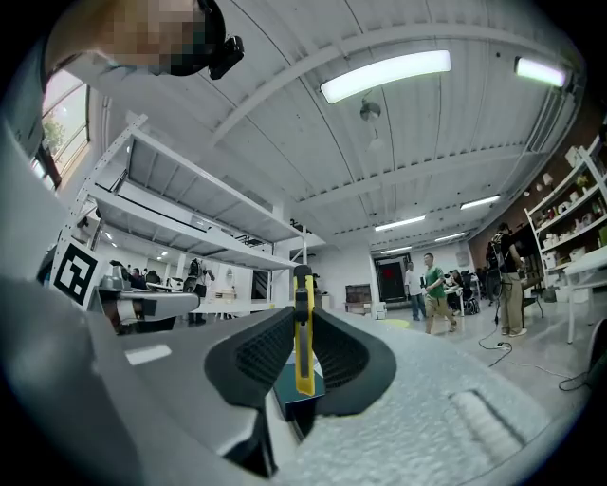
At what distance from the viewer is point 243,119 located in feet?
4.192

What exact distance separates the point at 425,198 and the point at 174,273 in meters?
9.344

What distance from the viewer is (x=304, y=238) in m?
1.855

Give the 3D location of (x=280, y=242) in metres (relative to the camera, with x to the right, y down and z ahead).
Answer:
(-0.366, 0.075, 2.163)

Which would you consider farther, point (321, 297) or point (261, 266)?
point (321, 297)

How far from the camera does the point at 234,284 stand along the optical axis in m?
3.874

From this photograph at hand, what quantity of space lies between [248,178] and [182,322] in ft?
11.052

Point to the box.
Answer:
[288, 389]

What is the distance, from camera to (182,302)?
137 mm

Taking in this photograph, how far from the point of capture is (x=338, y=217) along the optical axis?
3.390m

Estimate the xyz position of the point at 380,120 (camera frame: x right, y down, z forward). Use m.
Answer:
(0.902, -1.384, 1.275)

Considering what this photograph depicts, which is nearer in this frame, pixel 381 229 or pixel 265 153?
pixel 265 153

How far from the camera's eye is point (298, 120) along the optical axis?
4.424 feet

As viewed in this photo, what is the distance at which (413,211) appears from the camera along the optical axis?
9.754 feet

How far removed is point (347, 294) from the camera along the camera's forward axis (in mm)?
4560

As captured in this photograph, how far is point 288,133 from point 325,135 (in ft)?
1.495

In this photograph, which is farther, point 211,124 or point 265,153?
point 265,153

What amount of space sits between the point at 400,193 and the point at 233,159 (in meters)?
2.965
